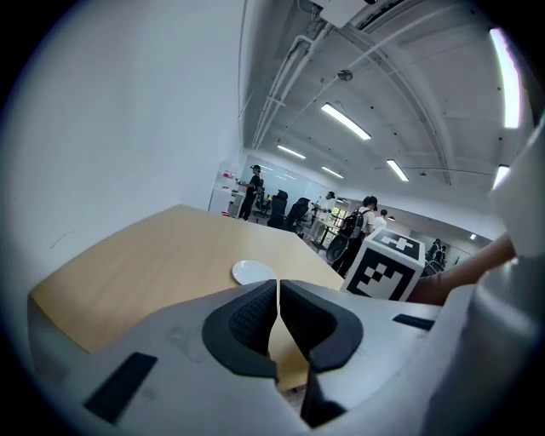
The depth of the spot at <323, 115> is 8.8 feet.
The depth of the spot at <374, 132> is 8.0 feet.
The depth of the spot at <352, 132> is 9.4 feet.
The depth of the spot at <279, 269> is 1.6 feet.
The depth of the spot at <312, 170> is 15.6 feet.
